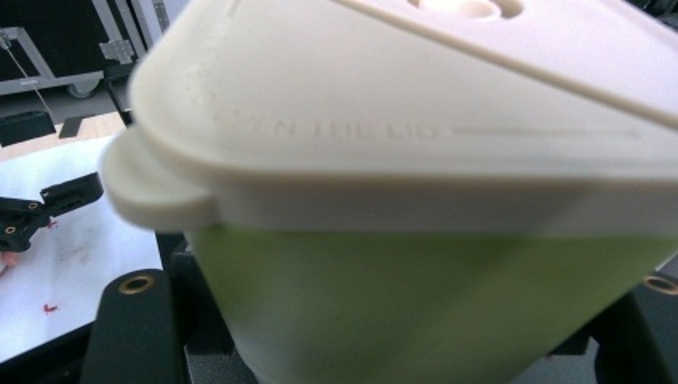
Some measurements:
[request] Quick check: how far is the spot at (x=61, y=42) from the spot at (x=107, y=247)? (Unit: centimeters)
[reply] Close to 146.4cm.
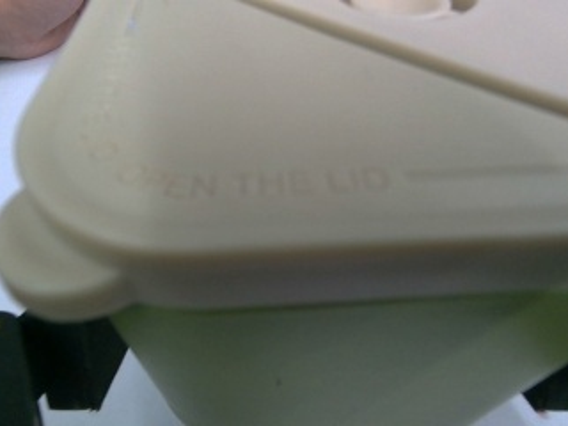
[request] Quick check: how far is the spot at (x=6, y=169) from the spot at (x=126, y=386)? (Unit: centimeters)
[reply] Close to 14.5cm.
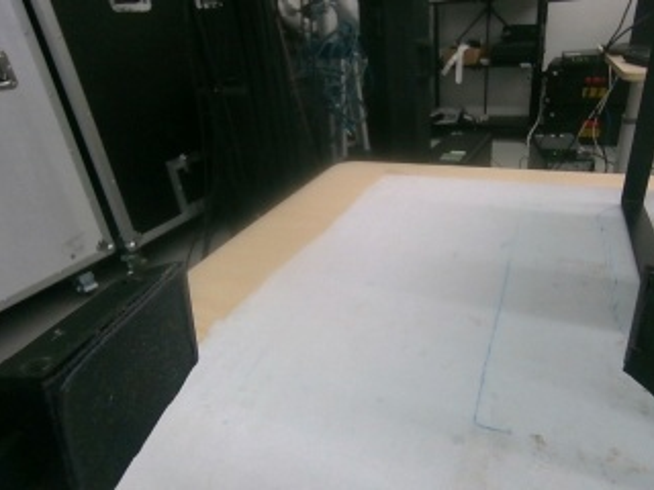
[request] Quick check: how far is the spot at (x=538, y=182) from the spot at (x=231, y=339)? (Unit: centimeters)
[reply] Close to 28.2cm.
